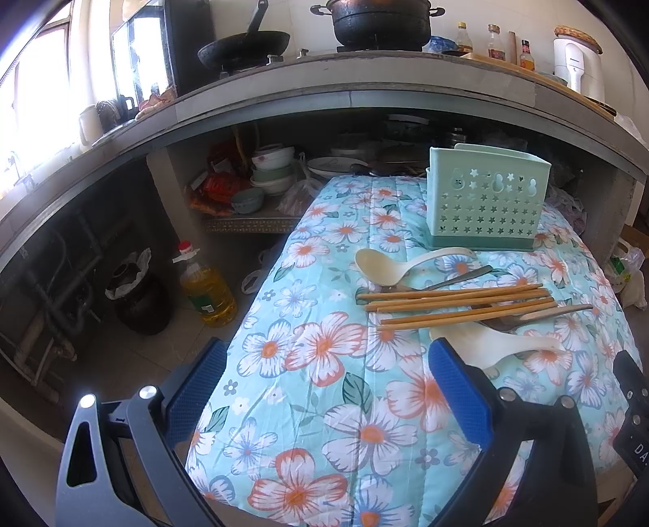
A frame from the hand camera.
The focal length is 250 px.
Find the mint-green perforated utensil holder and give the pixel.
Answer:
(485, 201)
Give a pixel on any bin, and its distance along the optical axis in millimeters.
Answer:
(138, 300), 740 mm
Where in the image do you see a cream ladle, and how far from the camera (in millimeters)?
Answer:
(388, 263), 295 mm
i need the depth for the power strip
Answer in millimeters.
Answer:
not in the image
